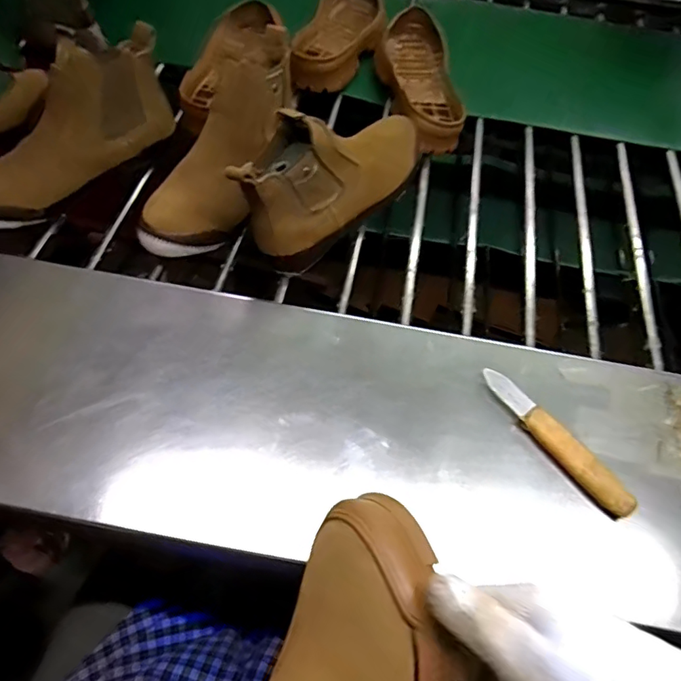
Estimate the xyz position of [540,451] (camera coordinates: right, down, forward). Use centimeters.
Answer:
(18.0, 10.0, 45.8)

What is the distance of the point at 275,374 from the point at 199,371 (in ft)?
0.231

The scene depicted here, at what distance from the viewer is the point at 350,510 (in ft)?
1.121

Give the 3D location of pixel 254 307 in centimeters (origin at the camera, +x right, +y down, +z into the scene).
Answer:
(-8.9, -3.4, 52.2)

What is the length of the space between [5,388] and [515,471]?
462 mm

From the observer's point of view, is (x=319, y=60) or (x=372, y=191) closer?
(x=372, y=191)

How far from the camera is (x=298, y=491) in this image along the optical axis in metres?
0.421

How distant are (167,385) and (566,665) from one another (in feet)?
1.195

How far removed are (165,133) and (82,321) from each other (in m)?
0.282

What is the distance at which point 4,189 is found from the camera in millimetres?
542

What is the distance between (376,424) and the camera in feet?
1.506

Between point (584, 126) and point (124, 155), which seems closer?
point (124, 155)

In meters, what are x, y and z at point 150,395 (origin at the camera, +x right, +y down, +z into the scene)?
(-0.171, 0.049, 0.458)

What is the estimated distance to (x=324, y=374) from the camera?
0.483 metres

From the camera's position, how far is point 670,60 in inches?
35.70

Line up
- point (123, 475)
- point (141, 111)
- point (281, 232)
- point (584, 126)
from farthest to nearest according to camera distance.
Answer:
point (584, 126) → point (141, 111) → point (281, 232) → point (123, 475)

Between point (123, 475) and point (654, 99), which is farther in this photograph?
point (654, 99)

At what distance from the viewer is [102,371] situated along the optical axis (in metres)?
0.464

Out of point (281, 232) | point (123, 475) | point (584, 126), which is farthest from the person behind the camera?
point (584, 126)

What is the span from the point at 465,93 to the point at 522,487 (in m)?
0.596

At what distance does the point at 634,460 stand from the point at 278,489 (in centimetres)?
32.0

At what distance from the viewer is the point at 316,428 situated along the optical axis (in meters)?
0.452

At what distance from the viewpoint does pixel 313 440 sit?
446 mm
